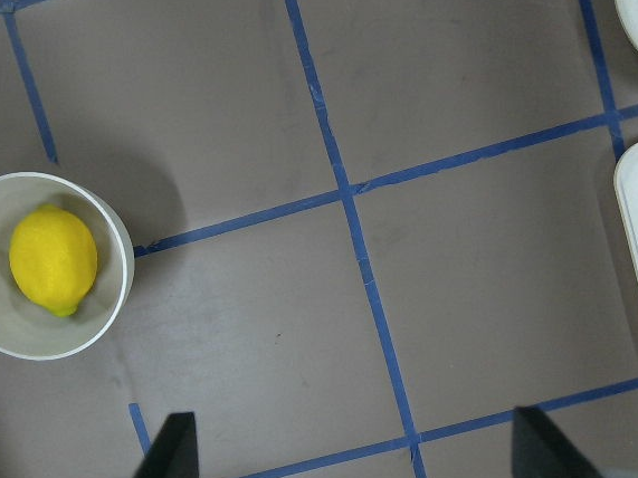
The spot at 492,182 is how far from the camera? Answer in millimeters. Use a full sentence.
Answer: The spot at 492,182 appears at a camera distance of 457 millimeters.
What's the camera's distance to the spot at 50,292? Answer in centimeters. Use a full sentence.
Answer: The distance from the camera to the spot at 50,292 is 42.2 centimeters.
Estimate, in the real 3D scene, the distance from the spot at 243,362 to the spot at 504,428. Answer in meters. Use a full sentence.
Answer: The actual distance between the spot at 243,362 and the spot at 504,428 is close to 0.249 meters.
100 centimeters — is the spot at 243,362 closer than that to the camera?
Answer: Yes.
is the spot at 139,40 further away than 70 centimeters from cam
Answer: No.
